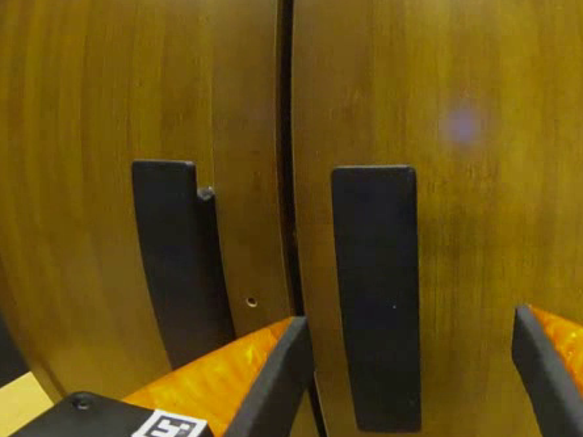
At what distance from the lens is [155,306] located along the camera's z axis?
0.188 meters

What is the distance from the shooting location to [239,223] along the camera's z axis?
0.671 ft

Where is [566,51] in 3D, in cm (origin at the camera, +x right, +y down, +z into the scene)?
(11.5, -7.8, 13.4)

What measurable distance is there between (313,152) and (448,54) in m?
0.077

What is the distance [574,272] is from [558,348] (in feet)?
0.254

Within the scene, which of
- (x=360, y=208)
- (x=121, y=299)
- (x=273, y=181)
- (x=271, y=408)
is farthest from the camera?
(x=121, y=299)

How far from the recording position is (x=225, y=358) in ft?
0.430

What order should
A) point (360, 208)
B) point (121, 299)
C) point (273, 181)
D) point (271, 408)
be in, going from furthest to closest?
point (121, 299)
point (273, 181)
point (360, 208)
point (271, 408)

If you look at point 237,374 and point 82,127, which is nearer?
point 237,374

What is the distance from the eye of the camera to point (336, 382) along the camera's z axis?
0.720 feet

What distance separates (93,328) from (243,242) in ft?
0.523

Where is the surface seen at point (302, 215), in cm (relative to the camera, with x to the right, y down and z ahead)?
(0.5, -0.1, 19.3)

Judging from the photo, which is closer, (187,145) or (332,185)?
(332,185)

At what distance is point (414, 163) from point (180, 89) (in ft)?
0.397

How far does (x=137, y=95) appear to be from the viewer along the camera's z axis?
203 millimetres

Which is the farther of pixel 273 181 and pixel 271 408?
pixel 273 181

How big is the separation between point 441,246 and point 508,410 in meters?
0.129

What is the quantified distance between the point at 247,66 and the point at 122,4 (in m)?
0.095

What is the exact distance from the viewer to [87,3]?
0.655ft

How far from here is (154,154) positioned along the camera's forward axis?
20.9 cm

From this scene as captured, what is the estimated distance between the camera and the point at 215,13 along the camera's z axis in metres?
0.178

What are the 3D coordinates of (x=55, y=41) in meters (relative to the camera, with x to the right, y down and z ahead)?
(-0.159, -0.112, 0.213)

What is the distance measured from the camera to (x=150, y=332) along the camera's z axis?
0.817ft
